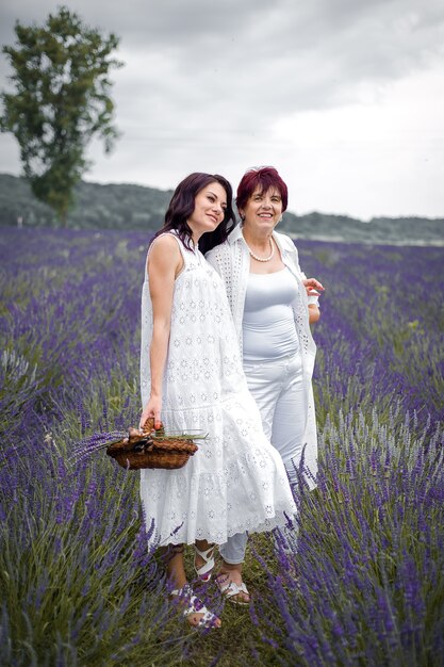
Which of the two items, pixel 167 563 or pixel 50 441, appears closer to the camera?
pixel 167 563

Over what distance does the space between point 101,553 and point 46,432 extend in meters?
0.94

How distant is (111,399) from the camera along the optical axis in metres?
2.97

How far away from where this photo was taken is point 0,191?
49.1 m

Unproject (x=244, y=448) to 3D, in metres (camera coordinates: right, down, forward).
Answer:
(0.07, 0.38, 1.89)

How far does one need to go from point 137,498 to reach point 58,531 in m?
0.41

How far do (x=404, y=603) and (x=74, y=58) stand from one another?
3220cm

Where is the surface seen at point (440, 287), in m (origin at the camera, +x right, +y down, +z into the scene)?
(2.93, -0.62, 7.70)

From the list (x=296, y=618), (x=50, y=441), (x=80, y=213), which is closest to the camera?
(x=296, y=618)

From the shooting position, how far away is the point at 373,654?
1287 millimetres

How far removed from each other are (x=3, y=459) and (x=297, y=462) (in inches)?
47.0

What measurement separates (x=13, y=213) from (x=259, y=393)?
37.7 meters

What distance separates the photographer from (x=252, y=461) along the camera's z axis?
73.7 inches

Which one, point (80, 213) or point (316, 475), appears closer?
point (316, 475)

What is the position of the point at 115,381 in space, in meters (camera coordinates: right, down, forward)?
(-0.60, 0.27, 3.23)

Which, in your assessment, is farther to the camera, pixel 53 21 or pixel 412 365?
pixel 53 21

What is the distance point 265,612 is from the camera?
79.7 inches

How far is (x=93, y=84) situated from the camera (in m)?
29.1

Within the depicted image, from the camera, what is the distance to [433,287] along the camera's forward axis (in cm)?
777

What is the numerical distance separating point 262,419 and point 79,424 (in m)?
0.95

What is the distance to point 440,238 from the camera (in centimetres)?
3616

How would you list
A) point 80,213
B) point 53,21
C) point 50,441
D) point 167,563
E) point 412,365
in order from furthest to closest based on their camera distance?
point 80,213, point 53,21, point 412,365, point 50,441, point 167,563

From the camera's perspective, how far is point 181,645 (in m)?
1.63
